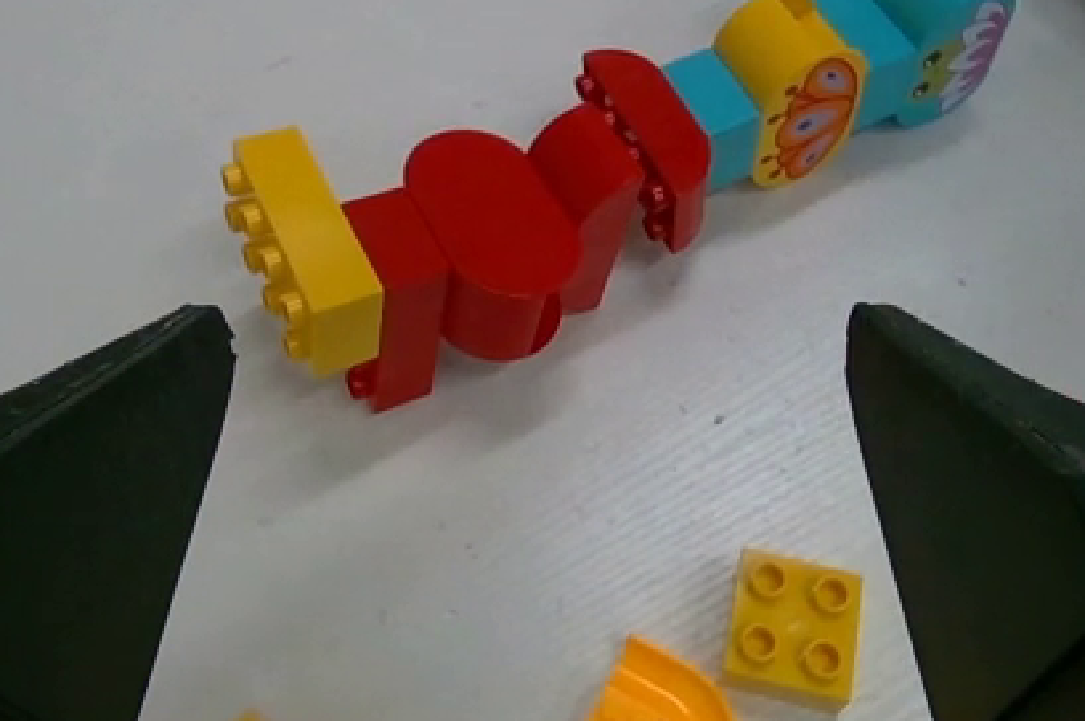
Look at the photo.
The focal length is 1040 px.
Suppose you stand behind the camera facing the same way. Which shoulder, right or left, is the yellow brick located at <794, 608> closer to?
right

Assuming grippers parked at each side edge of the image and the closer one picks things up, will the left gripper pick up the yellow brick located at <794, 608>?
no

